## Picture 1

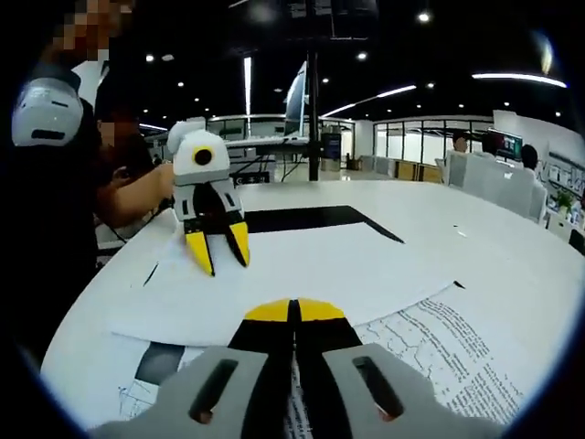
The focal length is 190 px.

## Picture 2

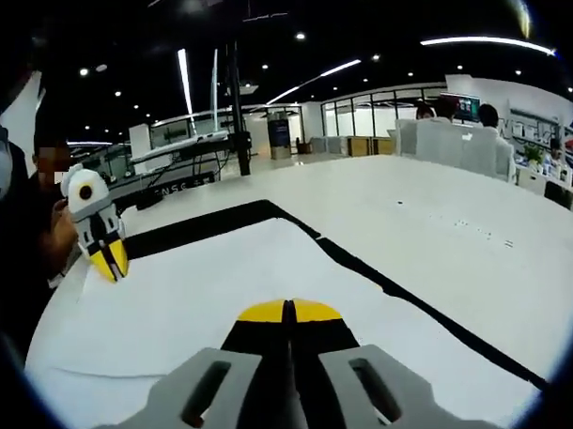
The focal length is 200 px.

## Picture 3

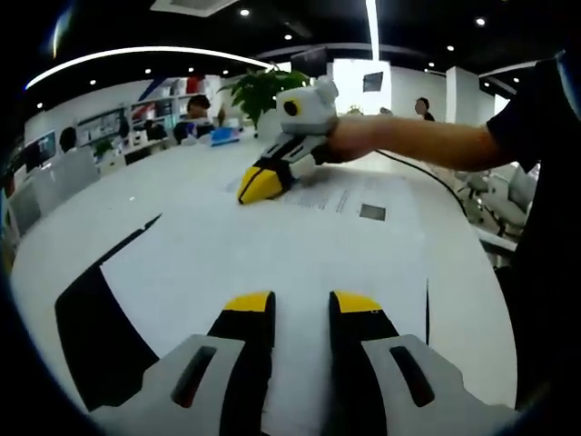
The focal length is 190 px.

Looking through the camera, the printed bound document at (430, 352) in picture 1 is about 3.1 in away.
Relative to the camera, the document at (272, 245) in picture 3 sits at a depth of 6.4 in.
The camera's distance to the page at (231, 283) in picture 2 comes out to 6.3 in.
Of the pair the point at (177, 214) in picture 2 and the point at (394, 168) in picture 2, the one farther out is the point at (394, 168) in picture 2.
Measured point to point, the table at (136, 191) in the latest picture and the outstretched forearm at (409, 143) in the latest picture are 21.4 in apart.
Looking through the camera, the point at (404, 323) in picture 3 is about 3.6 in away.
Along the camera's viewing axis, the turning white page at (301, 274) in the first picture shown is 7.1 in out.
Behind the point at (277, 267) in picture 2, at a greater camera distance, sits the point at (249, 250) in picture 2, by 1.4 in.
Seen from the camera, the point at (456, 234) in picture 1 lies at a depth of 9.9 in.
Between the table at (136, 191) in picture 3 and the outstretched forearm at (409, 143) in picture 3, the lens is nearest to the outstretched forearm.
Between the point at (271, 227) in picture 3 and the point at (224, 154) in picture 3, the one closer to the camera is the point at (271, 227) in picture 3.
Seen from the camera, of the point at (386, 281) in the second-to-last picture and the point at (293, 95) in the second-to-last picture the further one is the point at (293, 95) in the second-to-last picture.
